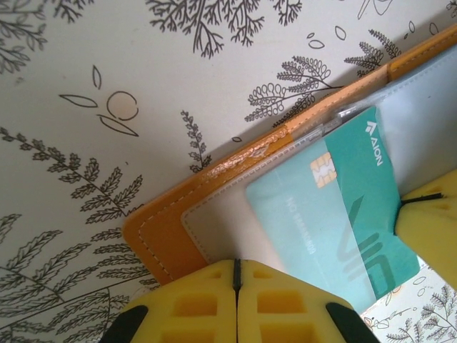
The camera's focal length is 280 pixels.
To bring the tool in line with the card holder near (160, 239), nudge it left.
